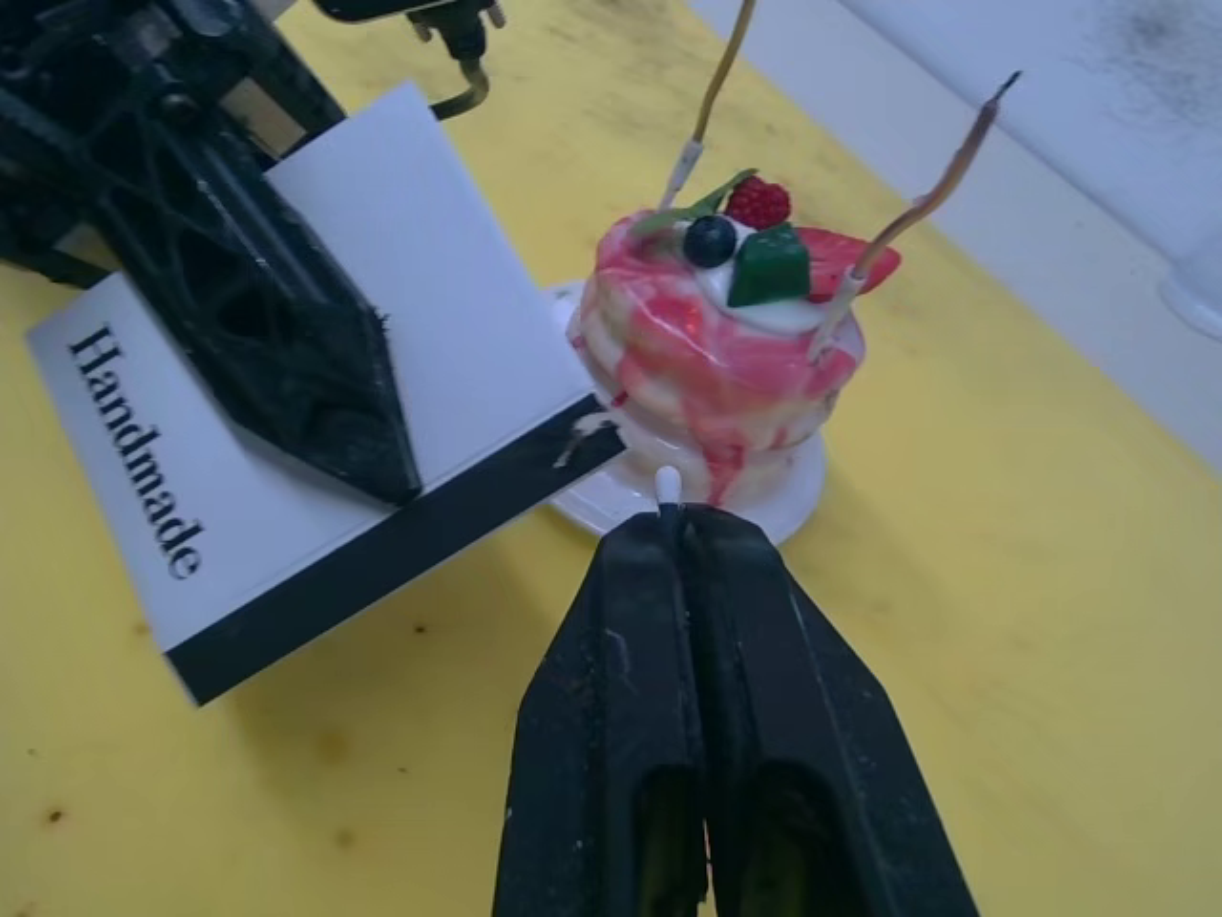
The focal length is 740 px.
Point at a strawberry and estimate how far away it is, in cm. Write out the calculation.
Position in the image: (757, 201)
Endpoints: (731, 192), (788, 215)
Span in pixels = sqrt((788 - 731)^2 + (215 - 192)^2) = 61 px
Real span: about 1.7 cm
Distance = focal length * real span / span in pixels = 740 * 1.7 / 61 = 20.6 cm
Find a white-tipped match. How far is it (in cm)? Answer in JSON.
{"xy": [669, 482], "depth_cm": 11.0}
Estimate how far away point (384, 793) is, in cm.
16.5
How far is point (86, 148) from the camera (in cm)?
11.8
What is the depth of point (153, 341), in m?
0.128
